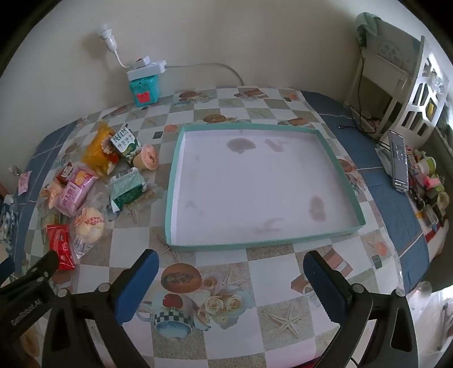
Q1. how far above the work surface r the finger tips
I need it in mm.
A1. Approx. 93 millimeters

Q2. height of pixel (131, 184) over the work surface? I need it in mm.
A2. Approx. 26 millimeters

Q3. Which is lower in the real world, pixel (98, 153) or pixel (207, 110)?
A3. Pixel (207, 110)

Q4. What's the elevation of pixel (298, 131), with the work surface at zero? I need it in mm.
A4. Approx. 17 millimeters

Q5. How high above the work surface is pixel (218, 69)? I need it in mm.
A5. Approx. 62 millimeters

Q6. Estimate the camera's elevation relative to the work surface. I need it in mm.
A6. Approx. 222 millimeters

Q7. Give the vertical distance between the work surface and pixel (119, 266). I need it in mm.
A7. Approx. 0 millimeters

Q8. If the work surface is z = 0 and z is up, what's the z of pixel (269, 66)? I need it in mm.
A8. Approx. 81 millimeters

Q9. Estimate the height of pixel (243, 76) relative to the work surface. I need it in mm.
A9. Approx. 34 millimeters

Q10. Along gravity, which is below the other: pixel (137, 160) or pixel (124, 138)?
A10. Pixel (137, 160)

